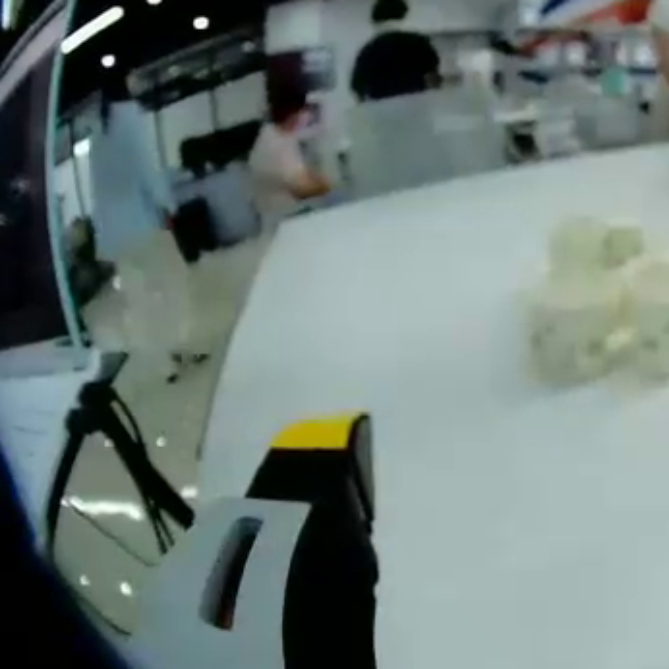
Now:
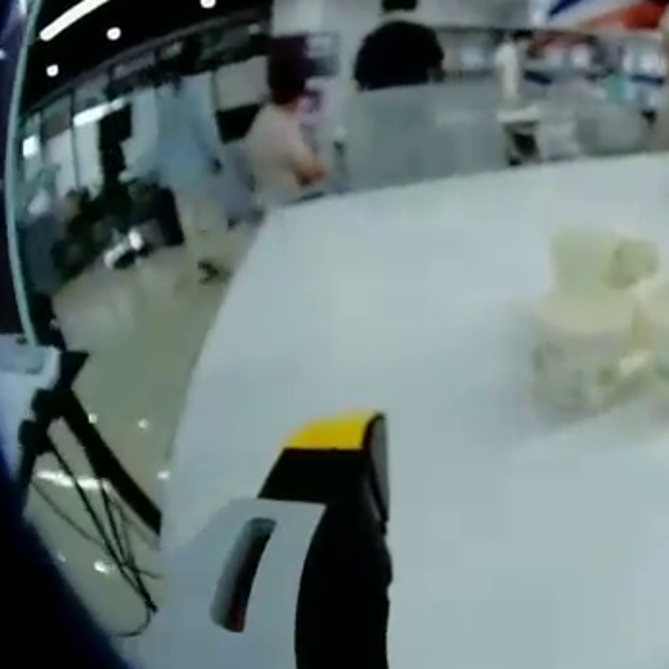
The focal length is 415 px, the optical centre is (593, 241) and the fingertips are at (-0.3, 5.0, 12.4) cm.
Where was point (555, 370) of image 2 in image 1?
[550, 350]
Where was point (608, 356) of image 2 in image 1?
[595, 333]
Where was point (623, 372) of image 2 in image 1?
[610, 347]
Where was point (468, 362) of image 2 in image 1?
[471, 350]
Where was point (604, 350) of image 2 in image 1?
[590, 326]
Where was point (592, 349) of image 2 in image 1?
[580, 325]
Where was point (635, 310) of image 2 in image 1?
[622, 291]
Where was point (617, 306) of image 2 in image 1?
[605, 288]
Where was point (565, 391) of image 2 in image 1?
[557, 367]
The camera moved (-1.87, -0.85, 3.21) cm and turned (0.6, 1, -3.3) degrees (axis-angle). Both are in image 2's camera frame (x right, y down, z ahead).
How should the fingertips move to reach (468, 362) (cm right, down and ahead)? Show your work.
In image 1: (471, 350)
Lens distortion: too large to triangulate
Depth ≈ 35.8 cm
Right of the camera ≈ -11.4 cm
Down from the camera ≈ 11.1 cm
Offset = (right, down, depth) - fingertips = (-11.4, 11.1, 35.8) - (-0.3, 5.0, 12.4) = (-11.1, 6.1, 23.4) cm
Between the fingers? no
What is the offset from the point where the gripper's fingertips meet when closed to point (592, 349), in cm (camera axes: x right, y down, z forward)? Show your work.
In image 1: (580, 325)
Lens distortion: small
Corrected for the turn = (580, 325) rotated by (-0.6, -1, 3.3) degrees = (568, 329)
Disparity in x = 568 - 592 = -24 px
Pixels from centre = 568 - 593 = -25 px
Depth = (focal length · move right - pixels from centre · move ahead) / disparity = (415 · (-1.87) - (-25) · 3.21) / (-24) = (-776.05 - (-80.25)) / (-24) = -695.8 / (-24) = 29.0 cm
Right of the camera ≈ 0.0 cm
Down from the camera ≈ 7.7 cm
Offset = (right, down, depth) - fingertips = (0.0, 7.7, 29.0) - (-0.3, 5.0, 12.4) = (0.3, 2.7, 16.6) cm
Between the fingers? no
